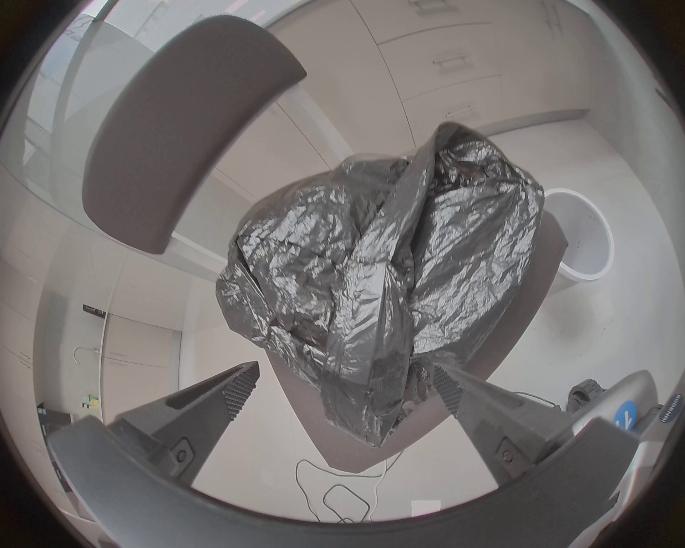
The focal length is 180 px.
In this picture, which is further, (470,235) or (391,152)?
(391,152)

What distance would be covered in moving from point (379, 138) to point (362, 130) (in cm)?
8.1

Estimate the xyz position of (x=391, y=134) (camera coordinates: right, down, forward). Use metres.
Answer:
(0.195, -0.561, 0.616)

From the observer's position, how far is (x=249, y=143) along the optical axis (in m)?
0.57

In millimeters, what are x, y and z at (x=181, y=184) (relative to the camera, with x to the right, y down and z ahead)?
(-229, -128, 194)

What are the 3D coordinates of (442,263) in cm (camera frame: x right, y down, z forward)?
(7.5, -0.9, 12.8)

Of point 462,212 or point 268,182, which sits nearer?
point 462,212

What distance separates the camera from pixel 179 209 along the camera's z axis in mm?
211

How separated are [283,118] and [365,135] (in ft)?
1.03

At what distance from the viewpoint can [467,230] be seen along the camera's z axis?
0.13m

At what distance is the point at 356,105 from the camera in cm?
50.3

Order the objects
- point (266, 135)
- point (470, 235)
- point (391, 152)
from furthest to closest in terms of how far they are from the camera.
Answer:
point (391, 152) → point (266, 135) → point (470, 235)

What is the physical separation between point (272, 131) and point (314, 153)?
187mm

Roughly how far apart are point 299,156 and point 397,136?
1.333ft

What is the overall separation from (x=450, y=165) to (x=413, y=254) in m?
0.13

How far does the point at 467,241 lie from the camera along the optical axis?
0.407 ft

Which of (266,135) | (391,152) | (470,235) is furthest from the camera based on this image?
(391,152)

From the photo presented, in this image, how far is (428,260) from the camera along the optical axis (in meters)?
0.13

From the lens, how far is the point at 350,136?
615mm

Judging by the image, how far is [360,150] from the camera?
2.212 ft

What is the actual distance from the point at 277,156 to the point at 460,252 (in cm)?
78.1

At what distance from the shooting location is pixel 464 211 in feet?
0.44

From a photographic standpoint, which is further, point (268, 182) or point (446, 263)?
point (268, 182)
